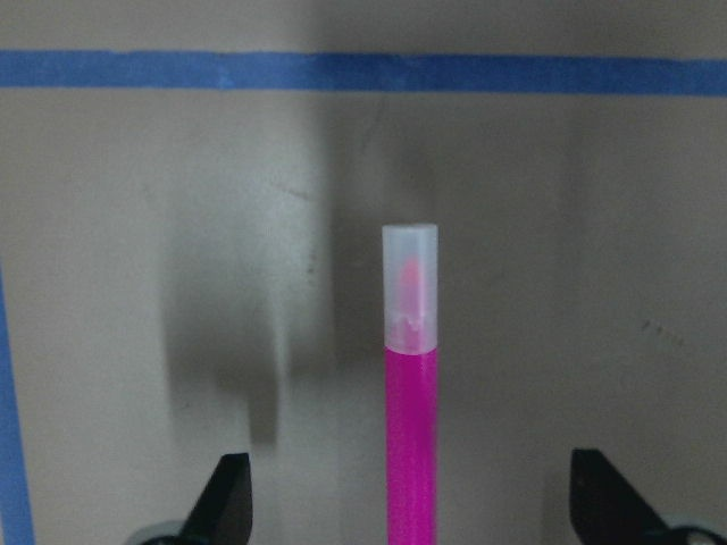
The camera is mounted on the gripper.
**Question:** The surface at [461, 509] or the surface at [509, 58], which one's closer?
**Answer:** the surface at [509, 58]

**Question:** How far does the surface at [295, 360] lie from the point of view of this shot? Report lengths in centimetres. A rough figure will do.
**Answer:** 16 centimetres

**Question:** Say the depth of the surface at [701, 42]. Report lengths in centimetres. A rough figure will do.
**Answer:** 15 centimetres

